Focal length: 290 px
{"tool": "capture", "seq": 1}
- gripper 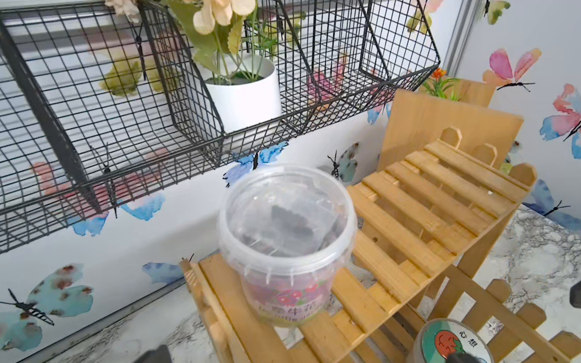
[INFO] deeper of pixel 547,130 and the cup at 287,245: pixel 547,130
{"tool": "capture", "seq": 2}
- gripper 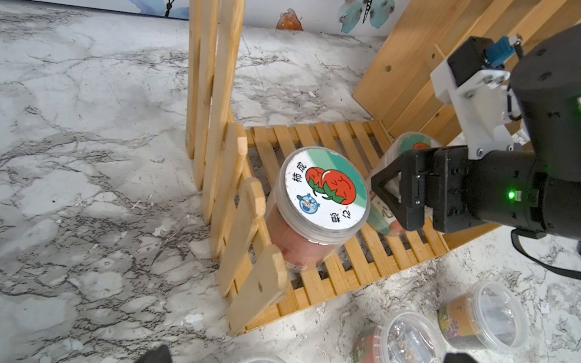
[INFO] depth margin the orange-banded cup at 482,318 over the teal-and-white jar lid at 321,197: 4.1 cm
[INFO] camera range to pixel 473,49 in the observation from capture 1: 72.4 cm
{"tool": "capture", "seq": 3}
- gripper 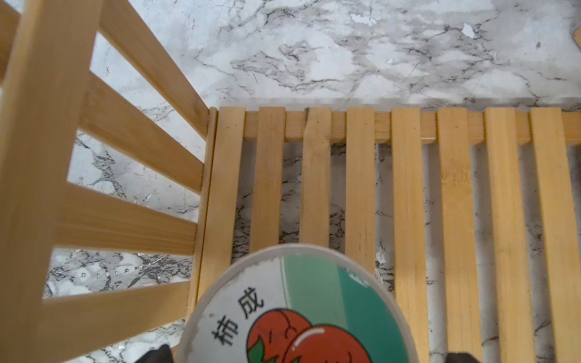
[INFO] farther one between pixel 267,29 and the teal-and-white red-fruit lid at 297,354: pixel 267,29
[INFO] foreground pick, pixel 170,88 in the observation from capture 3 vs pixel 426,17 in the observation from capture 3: pixel 170,88 in the observation from capture 3
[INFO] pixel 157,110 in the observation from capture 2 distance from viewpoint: 36.0 cm
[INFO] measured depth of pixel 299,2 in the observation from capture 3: 25.6 cm
